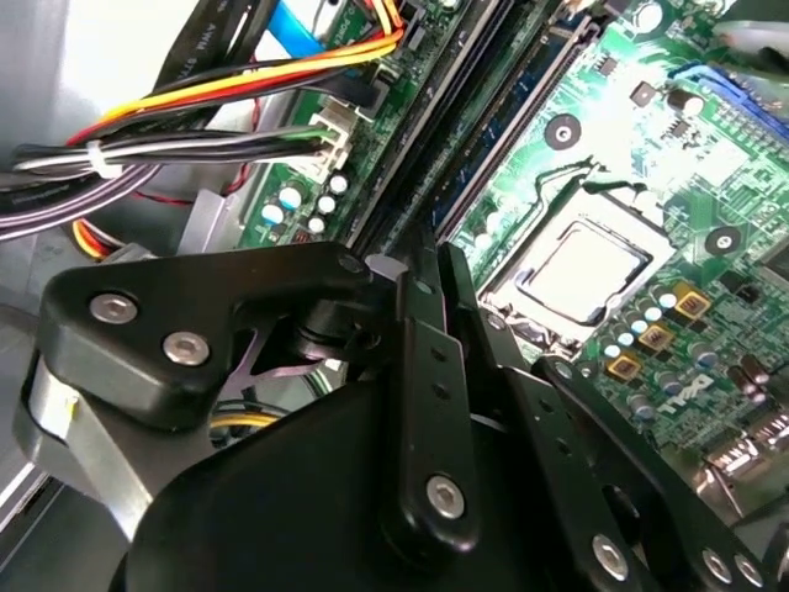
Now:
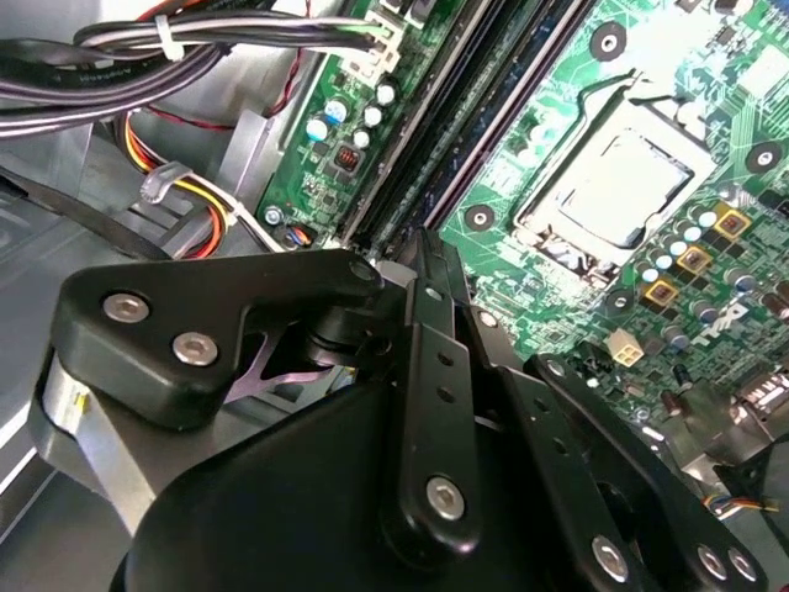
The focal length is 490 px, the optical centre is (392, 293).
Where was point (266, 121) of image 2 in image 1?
[225, 200]
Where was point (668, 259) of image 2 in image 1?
[630, 337]
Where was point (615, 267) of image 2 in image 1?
[578, 342]
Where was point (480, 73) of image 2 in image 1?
[435, 159]
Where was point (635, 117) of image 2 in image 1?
[592, 204]
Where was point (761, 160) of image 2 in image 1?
[720, 244]
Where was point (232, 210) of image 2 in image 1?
hidden
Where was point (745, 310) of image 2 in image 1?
[710, 380]
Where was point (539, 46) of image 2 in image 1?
[491, 139]
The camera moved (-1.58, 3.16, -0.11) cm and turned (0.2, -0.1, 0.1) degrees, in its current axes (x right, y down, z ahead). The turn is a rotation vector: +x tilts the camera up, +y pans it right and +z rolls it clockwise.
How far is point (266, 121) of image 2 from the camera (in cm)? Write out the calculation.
Same point in image 1: (225, 200)
Lens distortion: small
Corrected for the turn = (225, 200) rotated by (-0.2, 0.1, -0.1) degrees = (226, 202)
Parallax in y = 202 - 121 = 81 px
Pixels from centre = 202 - 293 = -91 px
Depth = (focal length * move down - pixels from centre * move ahead) / parallax = (490 * 3.16 - (-91) * (-0.11)) / 81 = (1548.4 - 10.01) / 81 = 1538.39 / 81 = 19.0 cm
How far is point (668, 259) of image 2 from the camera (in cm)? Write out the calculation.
Same point in image 1: (630, 337)
Lens distortion: small
Corrected for the turn = (630, 337) rotated by (-0.2, 0.1, -0.1) degrees = (631, 338)
Parallax in y = 338 - 259 = 79 px
Pixels from centre = 338 - 293 = 45 px
Depth = (focal length * move down - pixels from centre * move ahead) / parallax = (490 * 3.16 - 45 * (-0.11)) / 79 = (1548.4 - (-4.95)) / 79 = 1553.35 / 79 = 19.7 cm
